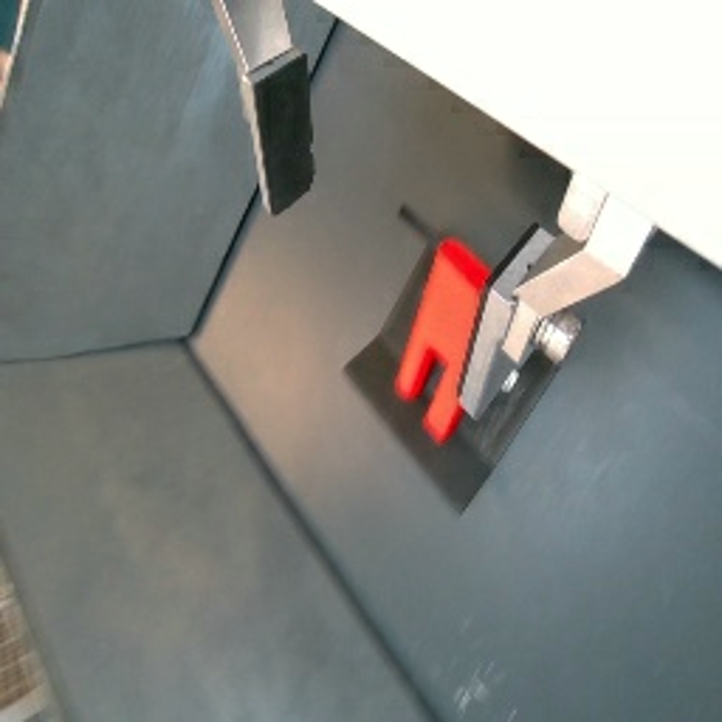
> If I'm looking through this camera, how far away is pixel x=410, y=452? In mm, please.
320 millimeters
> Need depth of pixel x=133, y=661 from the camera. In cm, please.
34.3 centimeters
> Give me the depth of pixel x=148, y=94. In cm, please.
38.5 centimeters
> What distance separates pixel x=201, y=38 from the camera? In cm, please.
37.5 centimeters
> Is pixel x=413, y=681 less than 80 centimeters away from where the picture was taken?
yes
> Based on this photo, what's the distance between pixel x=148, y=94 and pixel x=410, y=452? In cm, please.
32.4 centimeters
